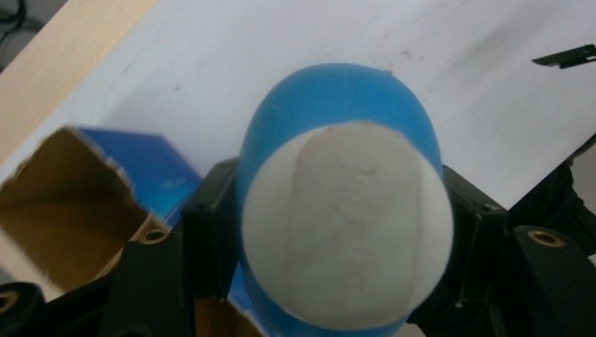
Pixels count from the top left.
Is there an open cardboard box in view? Yes, an open cardboard box is on the left.
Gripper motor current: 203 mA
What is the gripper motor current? 203 mA
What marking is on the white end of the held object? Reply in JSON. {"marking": "faint raised or smudged lettering"}
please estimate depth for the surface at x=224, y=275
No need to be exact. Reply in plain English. The surface at x=224, y=275 appears at a camera distance of 8 cm.
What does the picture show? A black gripper holds a rounded blue object with a white end above a pale surface, with an open blue and brown cardboard box to the left.
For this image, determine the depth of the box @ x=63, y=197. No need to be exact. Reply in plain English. The box @ x=63, y=197 sits 31 cm from the camera.
